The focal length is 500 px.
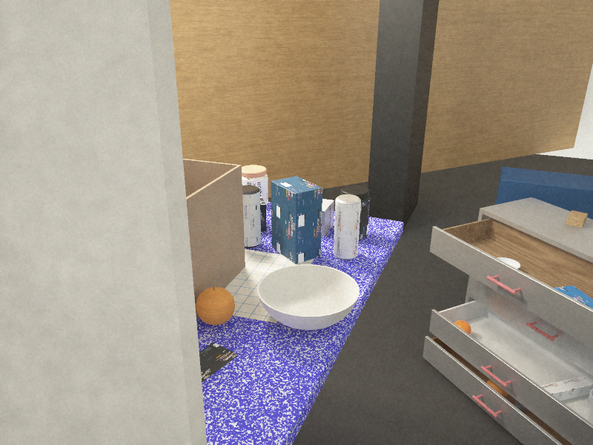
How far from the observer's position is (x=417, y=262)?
2766 mm

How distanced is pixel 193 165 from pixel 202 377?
1.425 ft

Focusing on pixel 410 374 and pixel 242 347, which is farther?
pixel 410 374

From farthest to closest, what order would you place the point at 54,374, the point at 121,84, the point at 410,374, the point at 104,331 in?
the point at 410,374 → the point at 54,374 → the point at 104,331 → the point at 121,84

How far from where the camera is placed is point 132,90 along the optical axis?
283 millimetres

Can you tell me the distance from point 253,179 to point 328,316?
612mm

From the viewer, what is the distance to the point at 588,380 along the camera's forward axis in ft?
5.497

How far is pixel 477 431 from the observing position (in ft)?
5.452

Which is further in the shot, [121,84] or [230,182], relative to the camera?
[230,182]

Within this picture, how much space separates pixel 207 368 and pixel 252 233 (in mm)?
417

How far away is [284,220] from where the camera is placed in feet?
3.491

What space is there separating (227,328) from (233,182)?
269 millimetres

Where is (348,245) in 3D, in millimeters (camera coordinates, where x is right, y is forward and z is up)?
(109, 1067, -49)

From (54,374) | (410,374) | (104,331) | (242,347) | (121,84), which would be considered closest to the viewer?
(121,84)

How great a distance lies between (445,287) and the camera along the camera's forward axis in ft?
8.279

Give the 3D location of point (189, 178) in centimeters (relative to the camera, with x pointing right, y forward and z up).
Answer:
(-21.5, 101.2, 8.9)

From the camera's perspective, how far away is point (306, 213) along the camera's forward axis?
1035 mm

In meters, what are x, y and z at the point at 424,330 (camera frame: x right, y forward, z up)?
(0.554, 2.183, -0.467)

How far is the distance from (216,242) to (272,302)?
148 mm

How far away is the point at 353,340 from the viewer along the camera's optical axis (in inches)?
83.15

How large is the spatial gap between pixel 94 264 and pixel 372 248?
0.852 metres

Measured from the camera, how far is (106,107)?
0.294m

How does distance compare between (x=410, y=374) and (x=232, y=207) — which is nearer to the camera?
(x=232, y=207)
